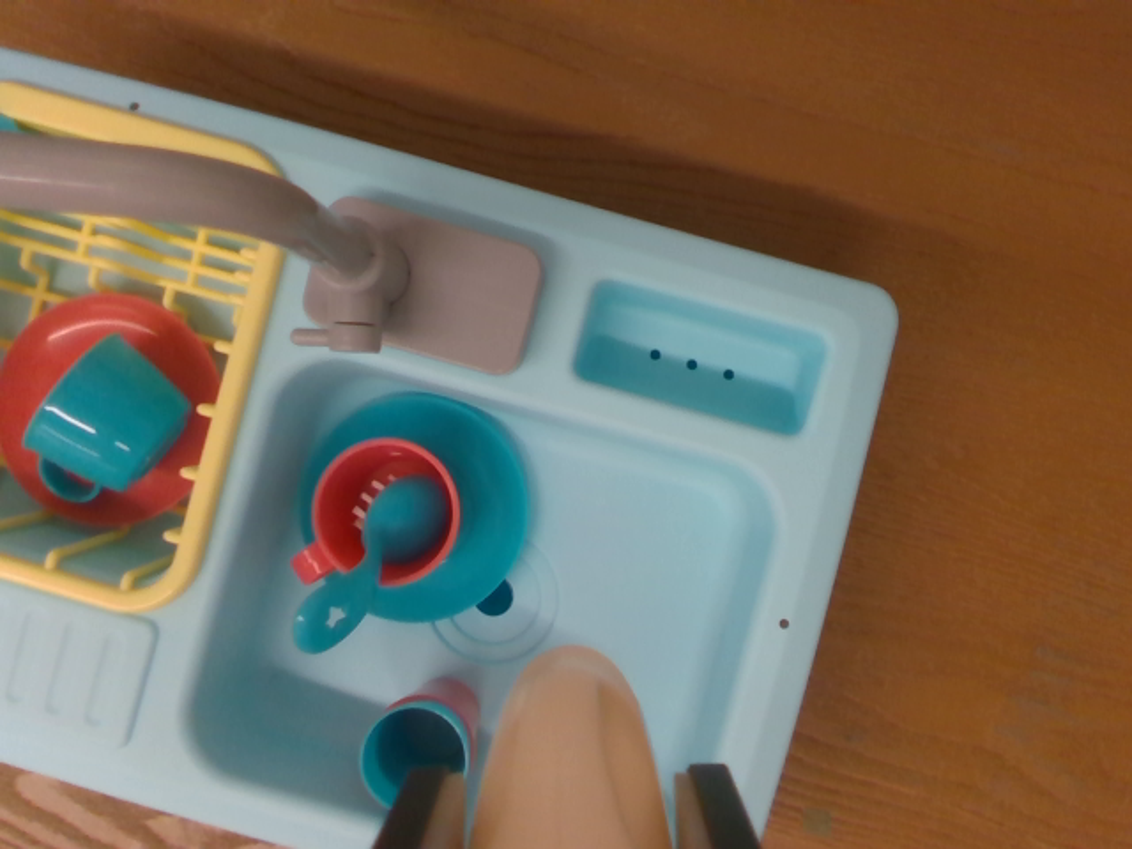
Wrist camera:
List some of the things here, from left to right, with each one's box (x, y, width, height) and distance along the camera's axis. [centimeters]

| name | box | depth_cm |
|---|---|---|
| red plate | [0, 294, 219, 233] | 45.7 |
| yellow dish rack | [0, 81, 283, 531] | 45.9 |
| light blue toy sink | [0, 51, 897, 798] | 41.3 |
| gray toy faucet | [0, 133, 541, 240] | 39.9 |
| blue cup | [23, 334, 168, 168] | 42.0 |
| red cup | [292, 439, 168, 148] | 43.8 |
| blue spoon | [294, 476, 155, 177] | 44.3 |
| blue plate | [299, 393, 230, 230] | 46.5 |

